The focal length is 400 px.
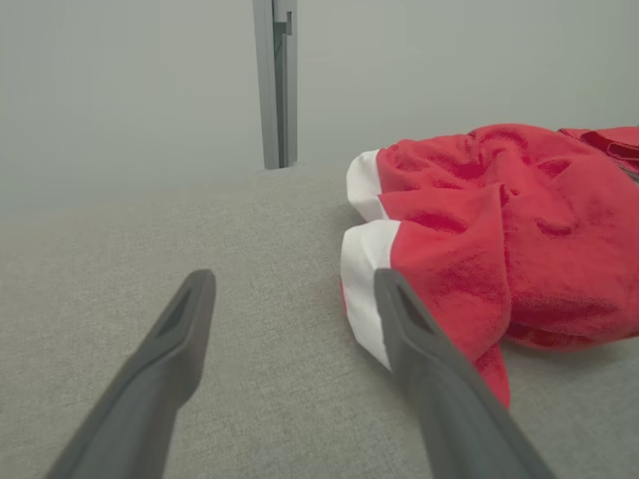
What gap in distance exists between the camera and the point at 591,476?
172 mm

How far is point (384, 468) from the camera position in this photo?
16.8 cm

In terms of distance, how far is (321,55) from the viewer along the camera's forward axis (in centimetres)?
71.1

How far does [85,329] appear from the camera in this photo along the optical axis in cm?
22.5

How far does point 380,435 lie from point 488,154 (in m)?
0.167

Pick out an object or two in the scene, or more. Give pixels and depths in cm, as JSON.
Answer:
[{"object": "garment", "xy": [513, 235], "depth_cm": 19.1}]

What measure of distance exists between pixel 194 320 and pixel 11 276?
0.270 metres

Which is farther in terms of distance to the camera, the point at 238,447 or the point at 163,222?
the point at 163,222

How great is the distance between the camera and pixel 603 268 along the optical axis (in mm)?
182

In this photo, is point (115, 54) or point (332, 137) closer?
point (115, 54)

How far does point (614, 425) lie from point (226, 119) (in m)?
0.664

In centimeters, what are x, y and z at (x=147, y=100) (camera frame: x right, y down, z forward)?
(-27.7, -22.5, 63.7)

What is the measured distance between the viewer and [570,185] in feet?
0.673

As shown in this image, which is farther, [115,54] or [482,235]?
[115,54]

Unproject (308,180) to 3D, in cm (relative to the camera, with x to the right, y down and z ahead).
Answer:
(-1.2, -6.1, 41.8)

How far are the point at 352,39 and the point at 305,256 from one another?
1.860 ft

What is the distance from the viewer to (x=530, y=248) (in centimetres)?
18.9

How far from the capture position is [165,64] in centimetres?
62.1
